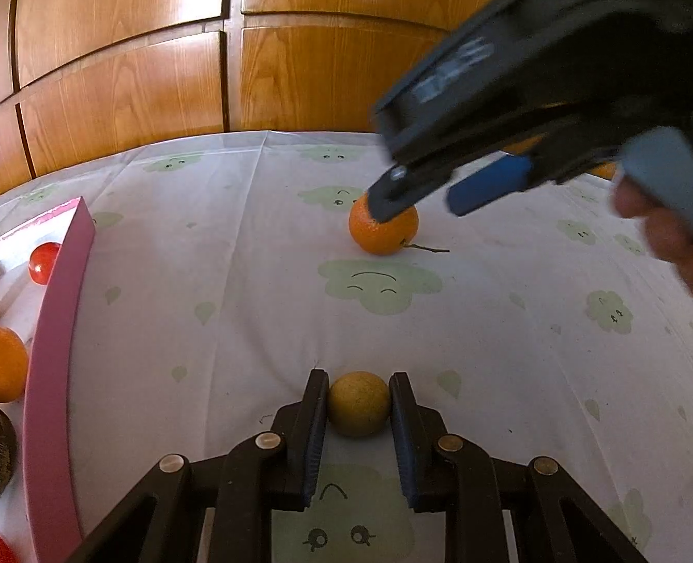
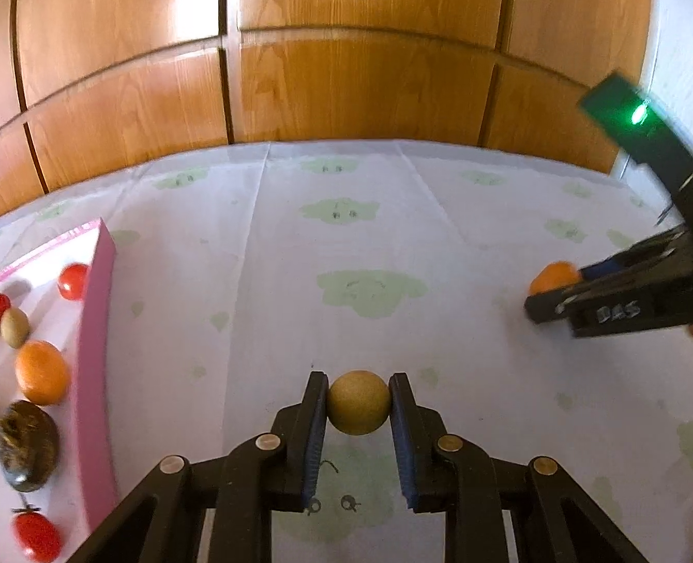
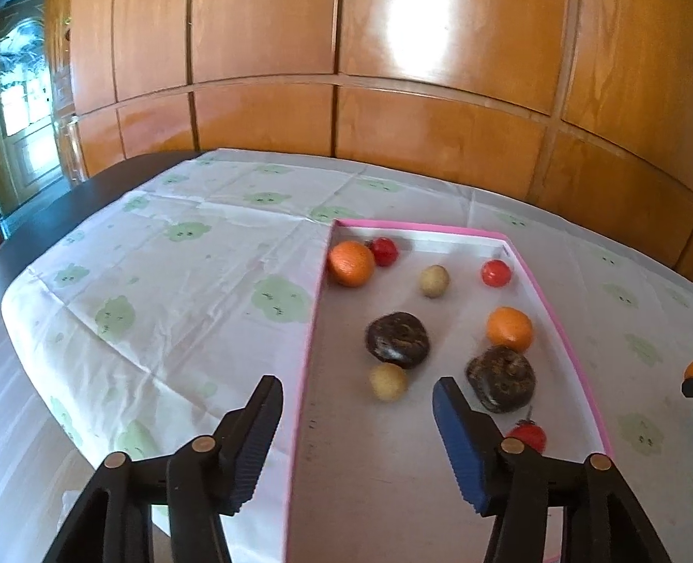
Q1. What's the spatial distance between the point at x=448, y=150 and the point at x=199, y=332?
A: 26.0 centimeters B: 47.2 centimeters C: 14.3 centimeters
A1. B: 47.2 centimeters

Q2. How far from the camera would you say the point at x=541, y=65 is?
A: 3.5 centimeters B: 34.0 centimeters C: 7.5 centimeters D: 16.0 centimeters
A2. B: 34.0 centimeters

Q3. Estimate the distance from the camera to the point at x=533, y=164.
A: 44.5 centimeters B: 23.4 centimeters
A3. A: 44.5 centimeters

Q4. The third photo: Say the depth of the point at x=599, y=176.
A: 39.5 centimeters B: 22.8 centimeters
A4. A: 39.5 centimeters

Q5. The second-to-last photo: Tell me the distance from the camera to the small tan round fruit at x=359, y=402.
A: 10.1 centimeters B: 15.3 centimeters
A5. A: 10.1 centimeters

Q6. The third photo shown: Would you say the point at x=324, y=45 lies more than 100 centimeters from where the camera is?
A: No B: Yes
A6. A: No

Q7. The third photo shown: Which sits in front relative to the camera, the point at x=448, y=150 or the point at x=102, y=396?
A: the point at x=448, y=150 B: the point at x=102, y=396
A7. B: the point at x=102, y=396

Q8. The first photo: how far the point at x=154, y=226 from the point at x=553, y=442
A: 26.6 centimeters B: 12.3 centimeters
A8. A: 26.6 centimeters

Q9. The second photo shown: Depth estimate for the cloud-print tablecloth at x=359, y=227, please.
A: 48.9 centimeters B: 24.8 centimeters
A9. B: 24.8 centimeters

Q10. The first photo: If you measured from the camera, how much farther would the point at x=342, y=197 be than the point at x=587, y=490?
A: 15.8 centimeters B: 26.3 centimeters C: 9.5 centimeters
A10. A: 15.8 centimeters

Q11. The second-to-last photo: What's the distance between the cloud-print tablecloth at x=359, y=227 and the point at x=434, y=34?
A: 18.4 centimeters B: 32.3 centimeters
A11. B: 32.3 centimeters

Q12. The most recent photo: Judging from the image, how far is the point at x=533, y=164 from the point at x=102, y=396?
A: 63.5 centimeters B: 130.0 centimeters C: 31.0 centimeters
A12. A: 63.5 centimeters

